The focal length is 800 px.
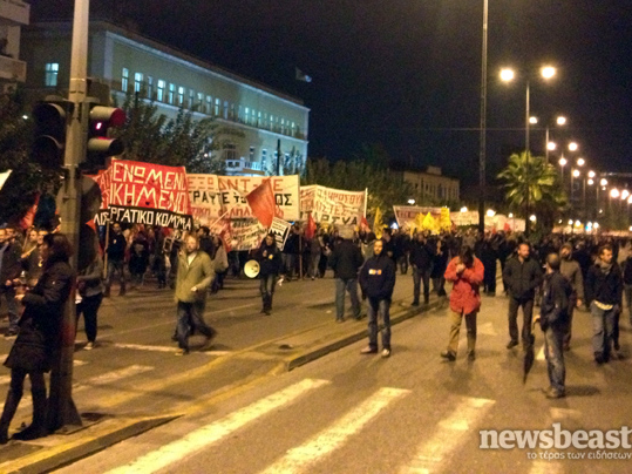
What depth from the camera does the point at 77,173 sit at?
7488 millimetres

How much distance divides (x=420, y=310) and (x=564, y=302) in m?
9.11

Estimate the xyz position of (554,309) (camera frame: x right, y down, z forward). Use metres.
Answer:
(2.94, 0.89, 9.89)

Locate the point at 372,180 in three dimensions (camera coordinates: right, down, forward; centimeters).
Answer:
(403, -407, 5709)

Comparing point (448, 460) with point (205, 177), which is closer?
point (448, 460)

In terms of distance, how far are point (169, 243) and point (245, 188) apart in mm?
2698

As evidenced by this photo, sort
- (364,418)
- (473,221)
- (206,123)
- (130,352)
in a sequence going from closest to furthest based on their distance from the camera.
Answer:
(364,418) → (130,352) → (206,123) → (473,221)

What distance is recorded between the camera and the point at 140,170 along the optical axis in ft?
62.8

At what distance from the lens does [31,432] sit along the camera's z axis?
6.96m

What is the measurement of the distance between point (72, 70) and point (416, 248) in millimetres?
13343

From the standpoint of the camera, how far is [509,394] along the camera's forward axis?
387 inches

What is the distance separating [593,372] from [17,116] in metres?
16.7

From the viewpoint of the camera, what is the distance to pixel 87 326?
40.0ft

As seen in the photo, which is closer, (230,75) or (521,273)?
(521,273)

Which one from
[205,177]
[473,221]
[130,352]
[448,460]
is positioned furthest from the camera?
[473,221]

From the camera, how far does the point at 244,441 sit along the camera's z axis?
739 centimetres

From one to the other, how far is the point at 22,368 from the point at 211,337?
5632mm

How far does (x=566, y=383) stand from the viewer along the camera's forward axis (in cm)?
1078

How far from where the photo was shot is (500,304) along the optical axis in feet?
70.4

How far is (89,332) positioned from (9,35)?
28277mm

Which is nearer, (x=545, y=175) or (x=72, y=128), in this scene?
(x=72, y=128)

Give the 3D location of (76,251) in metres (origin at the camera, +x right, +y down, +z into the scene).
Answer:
(-2.24, 0.14, 7.42)

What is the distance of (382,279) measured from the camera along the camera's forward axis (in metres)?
12.3
